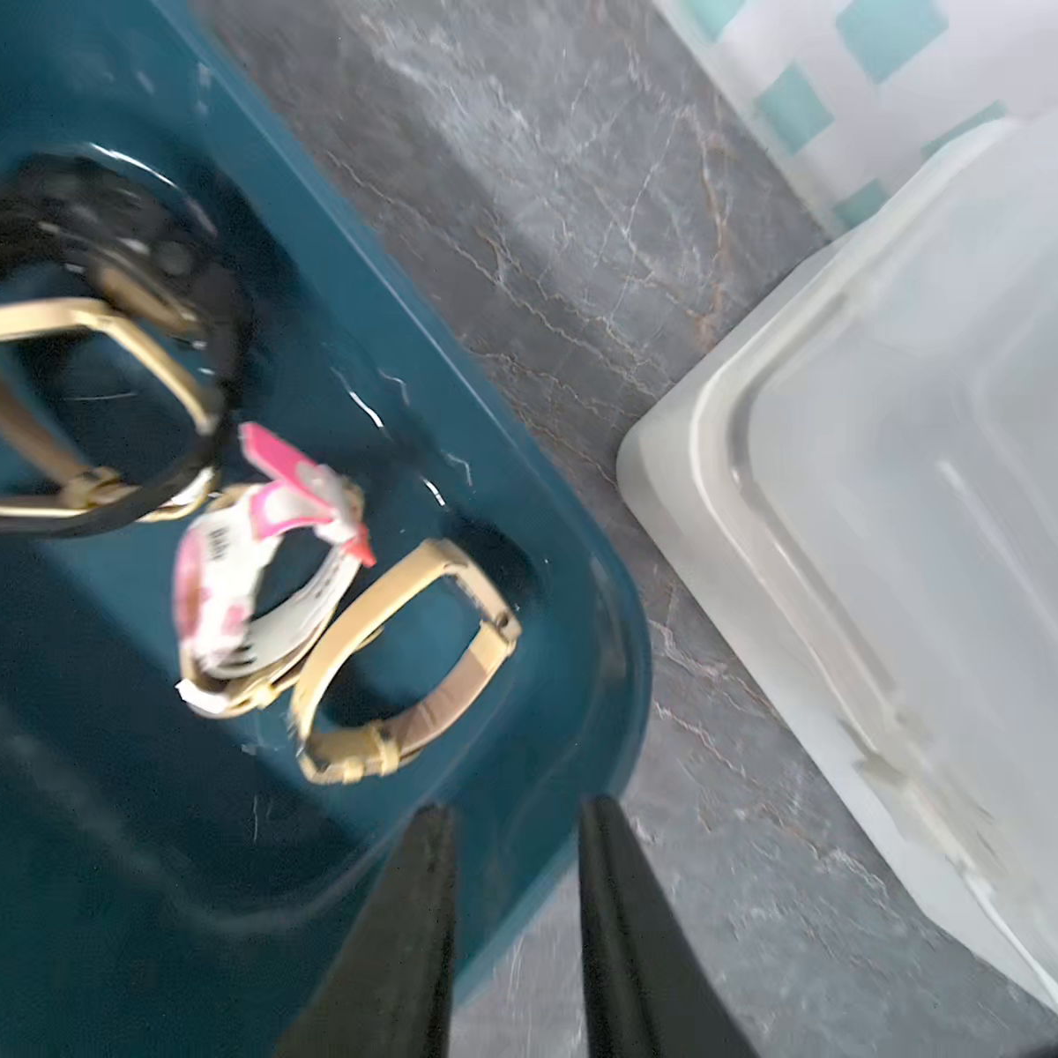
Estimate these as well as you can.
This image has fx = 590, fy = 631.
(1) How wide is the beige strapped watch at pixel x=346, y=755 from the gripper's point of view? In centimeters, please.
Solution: About 7.5 centimeters.
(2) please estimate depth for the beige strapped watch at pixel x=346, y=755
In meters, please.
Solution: About 0.178 meters.
